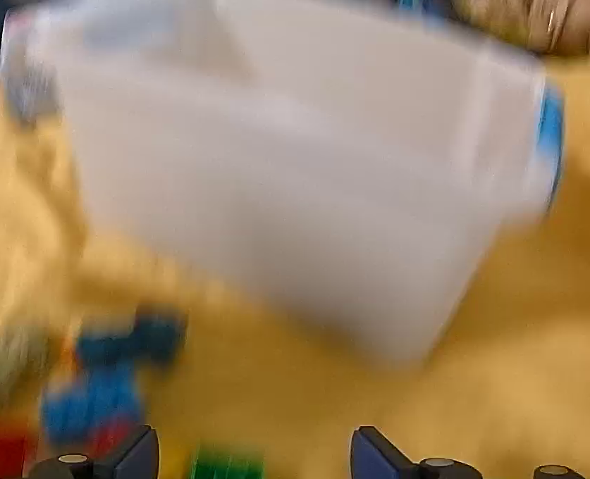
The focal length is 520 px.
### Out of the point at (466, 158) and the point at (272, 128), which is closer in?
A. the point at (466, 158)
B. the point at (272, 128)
B

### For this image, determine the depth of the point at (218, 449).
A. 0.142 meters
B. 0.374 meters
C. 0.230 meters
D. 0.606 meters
C

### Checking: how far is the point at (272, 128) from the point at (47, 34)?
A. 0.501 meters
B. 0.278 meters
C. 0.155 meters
C

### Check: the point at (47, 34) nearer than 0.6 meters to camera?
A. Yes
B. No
A

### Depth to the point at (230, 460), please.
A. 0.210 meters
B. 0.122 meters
A

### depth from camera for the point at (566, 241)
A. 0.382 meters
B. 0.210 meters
A

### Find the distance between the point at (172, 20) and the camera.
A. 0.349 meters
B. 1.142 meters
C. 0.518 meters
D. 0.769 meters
A

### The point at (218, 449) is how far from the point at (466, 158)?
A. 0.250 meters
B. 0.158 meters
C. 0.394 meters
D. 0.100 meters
A

